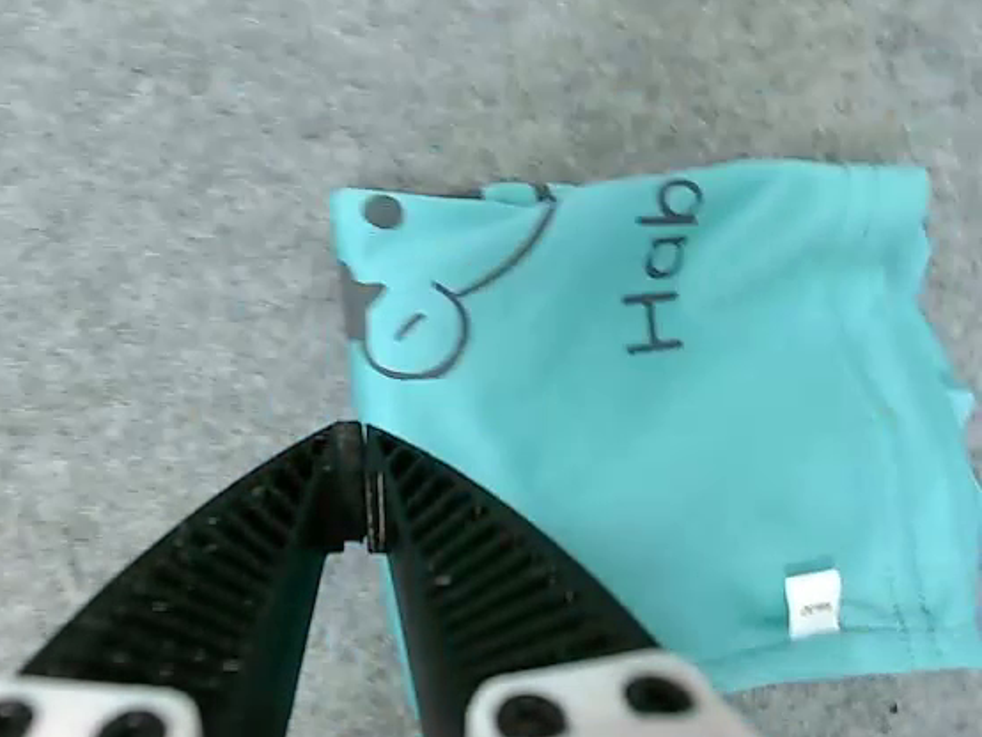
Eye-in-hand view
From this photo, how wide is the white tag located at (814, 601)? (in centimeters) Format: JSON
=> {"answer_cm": 1.4}
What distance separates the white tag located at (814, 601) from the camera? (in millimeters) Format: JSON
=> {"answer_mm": 213}
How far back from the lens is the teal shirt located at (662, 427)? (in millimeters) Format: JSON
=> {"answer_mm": 208}
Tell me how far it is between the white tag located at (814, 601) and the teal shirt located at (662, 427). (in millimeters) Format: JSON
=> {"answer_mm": 62}
